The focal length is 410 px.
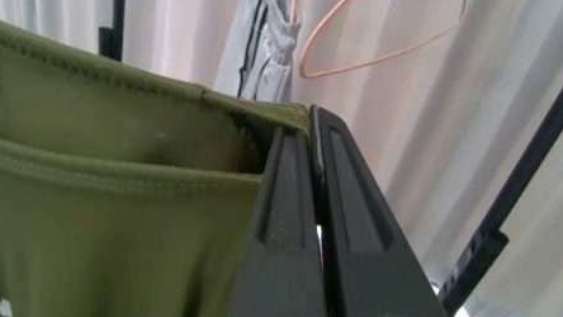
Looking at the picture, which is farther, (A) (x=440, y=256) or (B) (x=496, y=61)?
(A) (x=440, y=256)

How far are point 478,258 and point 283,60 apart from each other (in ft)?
1.10

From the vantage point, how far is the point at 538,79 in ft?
3.15

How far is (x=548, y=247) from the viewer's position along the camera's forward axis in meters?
1.08

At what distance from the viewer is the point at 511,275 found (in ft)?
3.81

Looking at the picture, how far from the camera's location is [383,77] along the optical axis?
1141 mm

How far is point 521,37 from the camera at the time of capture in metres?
0.94

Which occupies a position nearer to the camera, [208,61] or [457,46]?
[457,46]

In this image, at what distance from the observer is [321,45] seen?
3.933 ft

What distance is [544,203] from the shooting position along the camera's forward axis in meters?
1.04

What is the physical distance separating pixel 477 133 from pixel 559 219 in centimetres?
28.9

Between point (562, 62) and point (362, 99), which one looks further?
point (362, 99)

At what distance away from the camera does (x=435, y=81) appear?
1075 millimetres

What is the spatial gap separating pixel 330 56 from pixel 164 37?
65.8 cm

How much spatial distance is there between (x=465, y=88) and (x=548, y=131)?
0.66 m

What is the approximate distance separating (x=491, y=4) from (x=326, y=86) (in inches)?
19.03

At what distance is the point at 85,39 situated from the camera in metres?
1.64

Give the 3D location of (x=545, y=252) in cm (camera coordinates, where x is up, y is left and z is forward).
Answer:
(-24.5, -68.7, 109.0)

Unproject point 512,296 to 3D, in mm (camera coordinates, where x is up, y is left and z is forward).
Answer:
(-388, -652, 1189)

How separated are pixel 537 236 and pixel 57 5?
1.90m

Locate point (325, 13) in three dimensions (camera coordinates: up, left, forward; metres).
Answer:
(0.414, -0.122, 1.147)
